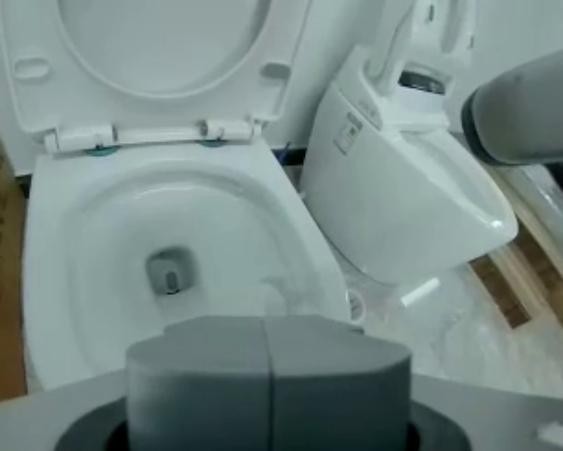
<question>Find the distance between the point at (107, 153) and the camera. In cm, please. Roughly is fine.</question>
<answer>33</answer>
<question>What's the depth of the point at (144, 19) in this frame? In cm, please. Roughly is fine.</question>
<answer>24</answer>
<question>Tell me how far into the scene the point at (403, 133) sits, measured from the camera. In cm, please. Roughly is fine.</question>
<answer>69</answer>
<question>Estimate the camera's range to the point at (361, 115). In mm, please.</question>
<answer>656</answer>
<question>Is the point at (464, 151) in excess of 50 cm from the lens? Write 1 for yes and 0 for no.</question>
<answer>1</answer>
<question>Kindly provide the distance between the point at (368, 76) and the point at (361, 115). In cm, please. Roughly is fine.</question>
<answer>10</answer>
